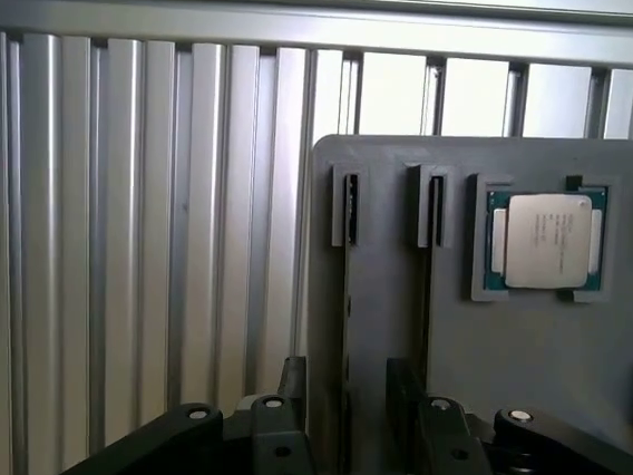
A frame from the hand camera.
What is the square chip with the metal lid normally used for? It is normally used to carry out a computer's instructions and calculations.
Give me the range from the camera to the point at (346, 328). [metres] Reply in plain English. It's about 0.204 m away.
Less than 0.3 m between the lens and the grey holder at (534, 374)? Yes or no? Yes.
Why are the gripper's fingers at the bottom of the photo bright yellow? They aren't yellow; the gripper's fingers are black.
Find the distance between the CPU at (547, 241) and the surface at (25, 46). [metres] Reply in plain English. Somewhere around 0.259 m.
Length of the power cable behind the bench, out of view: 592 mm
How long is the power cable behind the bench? 592 mm
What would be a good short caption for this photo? Robot gripper near a processor in a grey holder
